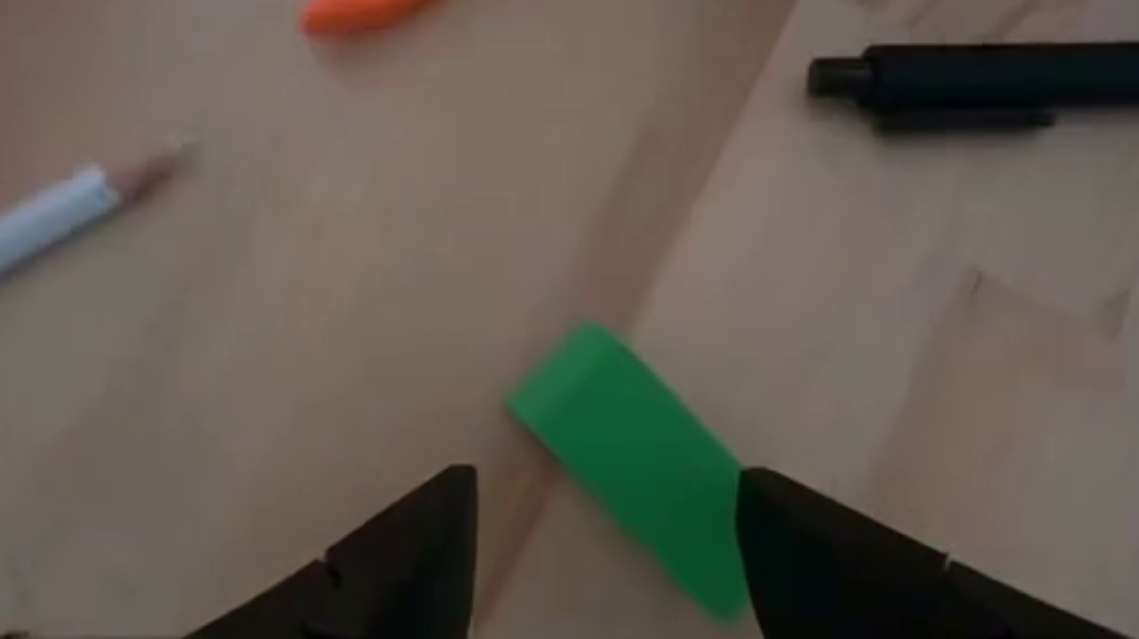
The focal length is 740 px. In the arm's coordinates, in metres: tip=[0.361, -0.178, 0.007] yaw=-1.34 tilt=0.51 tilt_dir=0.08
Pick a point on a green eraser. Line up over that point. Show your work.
Green eraser: pixel (642, 467)
Where the gripper would land: (606, 503)
Error right in the picture: about 0.005 m
Error up in the picture: about 0.006 m
Picture right, in the arm's axes = (cos(yaw), sin(yaw)) = (cos(-1.34), sin(-1.34)) = (0.229, -0.973)
Picture up, in the arm's axes = (-sin(yaw), cos(yaw)) = (0.973, 0.229)
Move = error right * picture right + error up * picture up = 0.005 * (0.229, -0.973) + 0.006 * (0.973, 0.229) = (0.007, -0.003) m
Target = tip + move = (0.361, -0.178) + (0.007, -0.003) = (0.368, -0.181) m
Length of the move = sqrt(0.007^2 + (-0.003)^2) = 0.008 m
Lined up already (within 0.02 m)? 0.008 < 0.02, so yes
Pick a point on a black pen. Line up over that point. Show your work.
Black pen: pixel (1060, 76)
Where the gripper would land: (606, 503)
Error right in the picture: about 0.083 m
Error up in the picture: about 0.076 m
Picture right, in the arm's axes = (cos(yaw), sin(yaw)) = (cos(-1.34), sin(-1.34)) = (0.229, -0.973)
Picture up, in the arm's axes = (-sin(yaw), cos(yaw)) = (0.973, 0.229)
Move = error right * picture right + error up * picture up = 0.083 * (0.229, -0.973) + 0.076 * (0.973, 0.229) = (0.093, -0.063) m
Target = tip + move = (0.361, -0.178) + (0.093, -0.063) = (0.454, -0.241) m
Length of the move = sqrt(0.093^2 + (-0.063)^2) = 0.112 m
Lined up already (within 0.02 m)? 0.112 >= 0.02, so no
